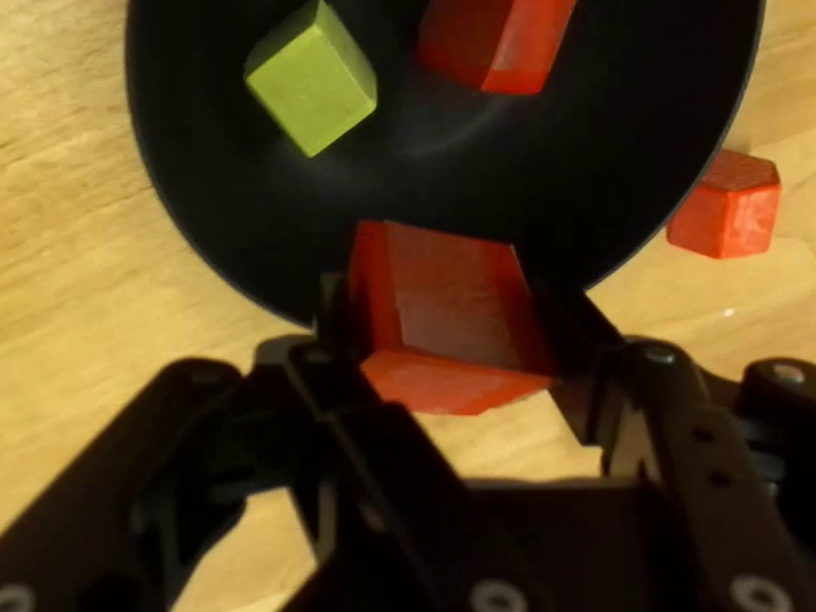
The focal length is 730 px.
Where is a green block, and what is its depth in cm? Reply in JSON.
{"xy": [308, 69], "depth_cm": 21.8}
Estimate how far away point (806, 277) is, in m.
0.327
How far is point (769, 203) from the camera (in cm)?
26.2
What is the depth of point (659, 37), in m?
0.224
